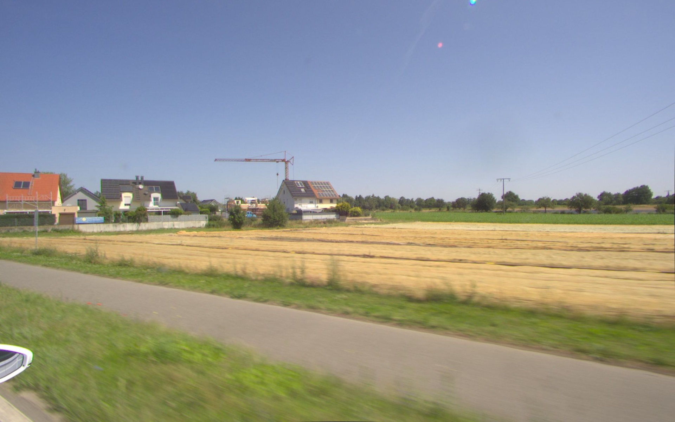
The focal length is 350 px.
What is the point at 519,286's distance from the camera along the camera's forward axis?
9.89 meters

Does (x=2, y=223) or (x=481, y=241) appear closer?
(x=481, y=241)

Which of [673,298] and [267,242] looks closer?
[673,298]

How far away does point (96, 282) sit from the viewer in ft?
33.9

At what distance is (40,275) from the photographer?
458 inches

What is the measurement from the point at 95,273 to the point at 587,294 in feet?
49.2

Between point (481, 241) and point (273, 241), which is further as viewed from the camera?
point (273, 241)

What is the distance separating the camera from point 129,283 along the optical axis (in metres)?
10.3

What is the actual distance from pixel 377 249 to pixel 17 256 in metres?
19.5

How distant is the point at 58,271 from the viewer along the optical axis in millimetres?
12542

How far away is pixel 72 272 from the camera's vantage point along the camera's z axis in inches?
480

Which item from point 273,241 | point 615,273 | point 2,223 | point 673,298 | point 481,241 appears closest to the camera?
point 673,298

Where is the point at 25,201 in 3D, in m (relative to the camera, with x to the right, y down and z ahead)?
(-57.06, -2.76, 63.06)

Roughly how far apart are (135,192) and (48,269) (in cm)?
7133

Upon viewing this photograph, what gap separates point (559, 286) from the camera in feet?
31.6

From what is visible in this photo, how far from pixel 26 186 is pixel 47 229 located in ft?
48.1

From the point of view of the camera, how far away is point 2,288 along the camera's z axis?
7.73m

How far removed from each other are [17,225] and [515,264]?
71.7 meters

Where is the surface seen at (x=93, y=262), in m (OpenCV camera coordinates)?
(-10.64, 1.89, 15.00)

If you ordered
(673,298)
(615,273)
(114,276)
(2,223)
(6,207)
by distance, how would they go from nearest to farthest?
1. (673,298)
2. (114,276)
3. (615,273)
4. (2,223)
5. (6,207)

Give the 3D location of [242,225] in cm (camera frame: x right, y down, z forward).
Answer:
(-1908, 155, 6857)

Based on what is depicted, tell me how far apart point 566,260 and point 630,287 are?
7017 mm

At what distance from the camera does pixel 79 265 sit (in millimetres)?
13418
